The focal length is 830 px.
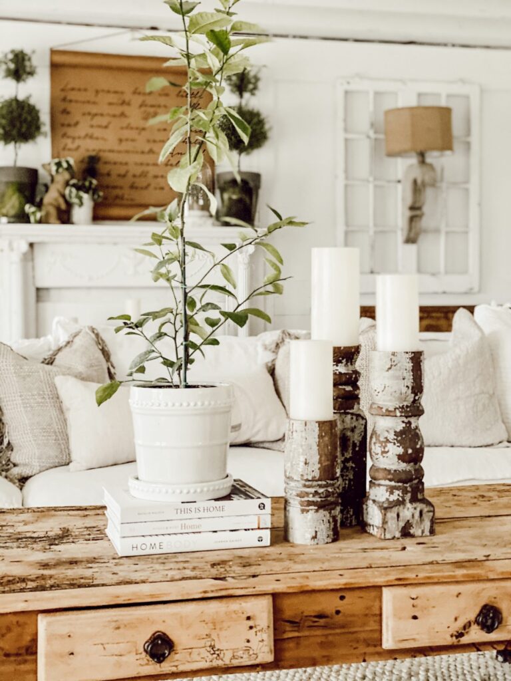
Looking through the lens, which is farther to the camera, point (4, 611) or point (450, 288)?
point (450, 288)

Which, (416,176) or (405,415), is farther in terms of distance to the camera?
(416,176)

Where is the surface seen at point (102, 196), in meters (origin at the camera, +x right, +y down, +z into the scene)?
(-0.89, -0.83, 4.78)

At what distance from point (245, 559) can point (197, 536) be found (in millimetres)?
90

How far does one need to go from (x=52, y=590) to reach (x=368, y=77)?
4626mm

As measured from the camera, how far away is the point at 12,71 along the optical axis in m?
4.62

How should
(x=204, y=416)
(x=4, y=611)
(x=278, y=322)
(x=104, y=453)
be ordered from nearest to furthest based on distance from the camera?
(x=4, y=611), (x=204, y=416), (x=104, y=453), (x=278, y=322)

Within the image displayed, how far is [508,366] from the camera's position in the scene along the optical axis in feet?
9.07

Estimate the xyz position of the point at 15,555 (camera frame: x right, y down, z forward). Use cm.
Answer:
(-37, 34, 129)

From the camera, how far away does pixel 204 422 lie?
133 cm

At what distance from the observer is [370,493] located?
4.56ft

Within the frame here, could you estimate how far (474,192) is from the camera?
17.5ft

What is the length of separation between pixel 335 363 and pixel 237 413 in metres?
1.13

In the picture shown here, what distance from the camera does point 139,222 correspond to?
488 cm

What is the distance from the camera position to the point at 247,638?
1.16 meters

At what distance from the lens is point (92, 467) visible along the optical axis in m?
2.32

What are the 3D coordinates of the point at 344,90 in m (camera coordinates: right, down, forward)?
(0.55, -1.56, 5.15)

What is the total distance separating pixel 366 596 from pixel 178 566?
0.28 metres

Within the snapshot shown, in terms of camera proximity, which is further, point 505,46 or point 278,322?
point 505,46

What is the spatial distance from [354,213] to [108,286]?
1615 mm

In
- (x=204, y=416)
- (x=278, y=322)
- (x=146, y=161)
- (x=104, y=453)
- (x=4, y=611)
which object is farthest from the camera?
(x=146, y=161)

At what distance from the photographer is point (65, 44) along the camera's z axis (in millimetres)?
4777

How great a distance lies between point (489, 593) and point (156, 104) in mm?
4175
